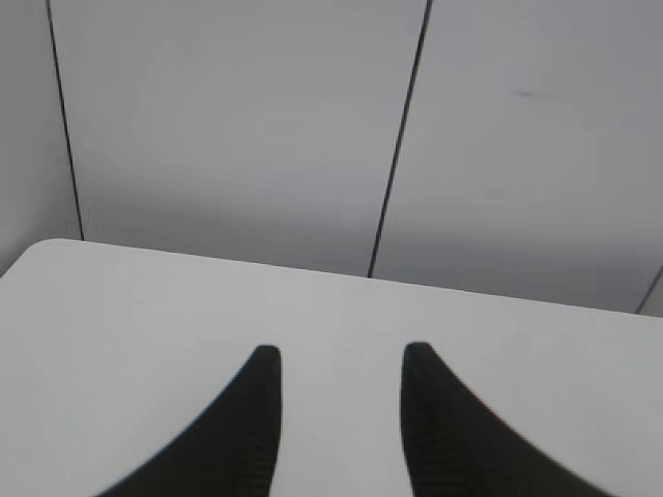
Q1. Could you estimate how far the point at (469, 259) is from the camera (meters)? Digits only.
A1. 0.664

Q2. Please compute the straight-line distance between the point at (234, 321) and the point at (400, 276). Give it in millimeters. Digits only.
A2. 276

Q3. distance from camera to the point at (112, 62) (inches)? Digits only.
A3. 21.3

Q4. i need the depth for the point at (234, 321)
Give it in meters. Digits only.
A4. 0.477

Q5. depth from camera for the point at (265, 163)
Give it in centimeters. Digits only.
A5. 59.0

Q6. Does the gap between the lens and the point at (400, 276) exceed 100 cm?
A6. no

